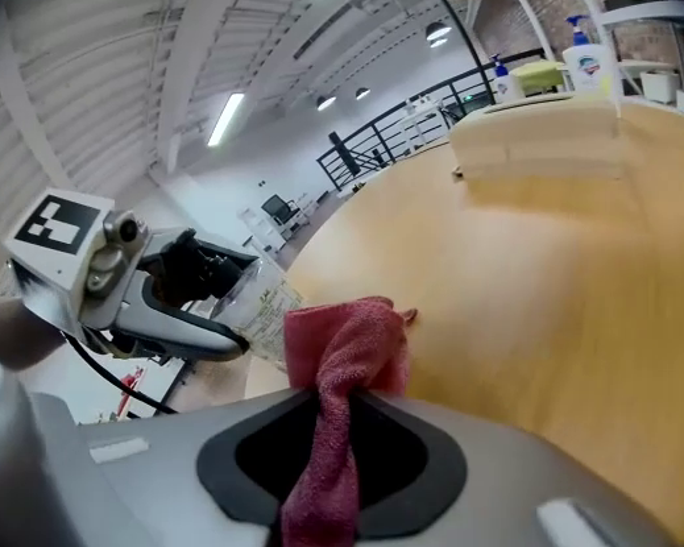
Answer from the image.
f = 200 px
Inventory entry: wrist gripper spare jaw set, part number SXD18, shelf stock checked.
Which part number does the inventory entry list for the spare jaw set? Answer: The entry lists part number SXD18 for the spare jaw set.
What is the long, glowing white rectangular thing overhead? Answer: It is a ceiling light.
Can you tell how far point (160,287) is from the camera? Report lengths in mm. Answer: 134
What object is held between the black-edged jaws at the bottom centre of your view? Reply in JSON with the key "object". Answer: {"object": "cloth"}
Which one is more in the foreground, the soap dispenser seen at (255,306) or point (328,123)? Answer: soap dispenser seen at (255,306)
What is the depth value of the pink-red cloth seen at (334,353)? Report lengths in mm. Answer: 104
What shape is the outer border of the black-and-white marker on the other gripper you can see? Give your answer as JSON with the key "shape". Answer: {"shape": "square"}
